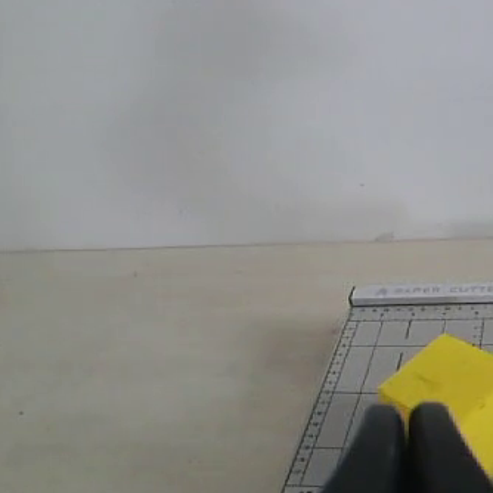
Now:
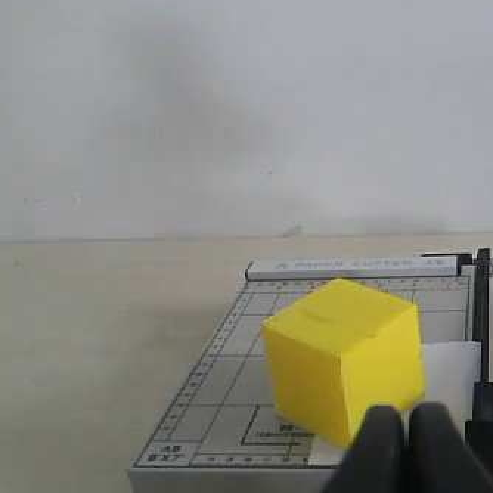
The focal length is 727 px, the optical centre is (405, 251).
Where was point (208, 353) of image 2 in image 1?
[325, 389]
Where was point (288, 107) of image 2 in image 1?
[378, 123]
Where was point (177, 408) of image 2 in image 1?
[304, 450]
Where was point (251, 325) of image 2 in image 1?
[360, 358]
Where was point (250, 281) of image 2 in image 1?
[353, 307]
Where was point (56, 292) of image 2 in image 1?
[176, 307]
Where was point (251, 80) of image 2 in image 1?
[341, 99]
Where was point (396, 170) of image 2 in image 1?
[484, 178]
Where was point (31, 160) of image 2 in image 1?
[141, 176]
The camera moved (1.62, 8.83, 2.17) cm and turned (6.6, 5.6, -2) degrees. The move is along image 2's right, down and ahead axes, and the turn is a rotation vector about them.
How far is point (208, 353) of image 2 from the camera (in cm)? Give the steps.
In image 1: (325, 389)
Lens distortion: small
With the camera's turn undone = (325, 389) rotated by (-6.6, -5.6, 2) degrees = (242, 477)
Disparity in y = 477 − 353 = 124 px
Pixels from centre = 477 − 251 = 226 px
Depth = (focal length × move down − pixels from centre × move ahead) ÷ disparity = (727 × 8.83 − 226 × 2.17) ÷ 124 = (6419.41 − 490.42) ÷ 124 = 5928.99 ÷ 124 = 47.8 cm
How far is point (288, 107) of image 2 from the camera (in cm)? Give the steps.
In image 1: (378, 123)
Lens distortion: small
With the camera's turn undone = (378, 123) rotated by (-6.6, -5.6, 2) degrees = (310, 205)
Disparity in y = 205 − 107 = 98 px
Pixels from centre = 205 − 251 = -46 px
Depth = (focal length × move down − pixels from centre × move ahead) ÷ disparity = (727 × 8.83 − (-46) × 2.17) ÷ 98 = (6419.41 − (-99.82)) ÷ 98 = 6519.23 ÷ 98 = 66.5 cm
